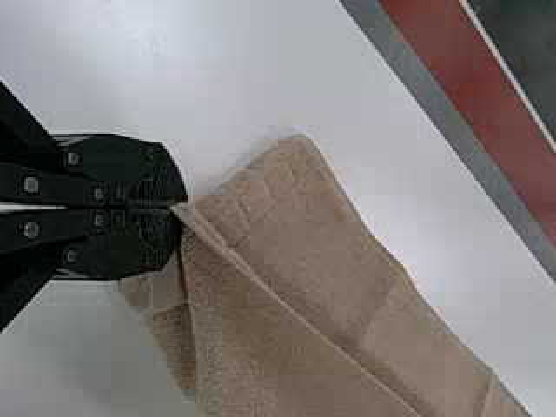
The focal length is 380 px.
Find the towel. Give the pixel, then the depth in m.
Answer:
[291,261], 0.302 m

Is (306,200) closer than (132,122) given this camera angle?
No

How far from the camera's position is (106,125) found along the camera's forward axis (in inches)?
10.68

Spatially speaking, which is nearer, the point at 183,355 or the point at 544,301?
the point at 183,355

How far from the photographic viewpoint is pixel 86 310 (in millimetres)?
241

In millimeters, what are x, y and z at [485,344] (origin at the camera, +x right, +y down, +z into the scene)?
(258, 170, 444)

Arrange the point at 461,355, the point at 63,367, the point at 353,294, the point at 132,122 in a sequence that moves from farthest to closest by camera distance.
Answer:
the point at 461,355 > the point at 353,294 > the point at 132,122 > the point at 63,367

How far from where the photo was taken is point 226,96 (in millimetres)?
327

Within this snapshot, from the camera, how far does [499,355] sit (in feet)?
1.487

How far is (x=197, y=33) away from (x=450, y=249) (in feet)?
1.198

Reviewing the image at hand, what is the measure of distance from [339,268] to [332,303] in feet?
0.102

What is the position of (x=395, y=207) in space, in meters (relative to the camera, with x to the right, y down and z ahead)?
(0.131, -0.001, 0.410)

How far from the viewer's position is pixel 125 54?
0.289 m

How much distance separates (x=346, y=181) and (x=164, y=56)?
0.652 ft

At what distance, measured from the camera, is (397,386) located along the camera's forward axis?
1.101 feet

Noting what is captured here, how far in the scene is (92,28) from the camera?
28.1 cm

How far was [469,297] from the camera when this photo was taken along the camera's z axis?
17.58 inches

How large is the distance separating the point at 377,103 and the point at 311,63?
0.317ft
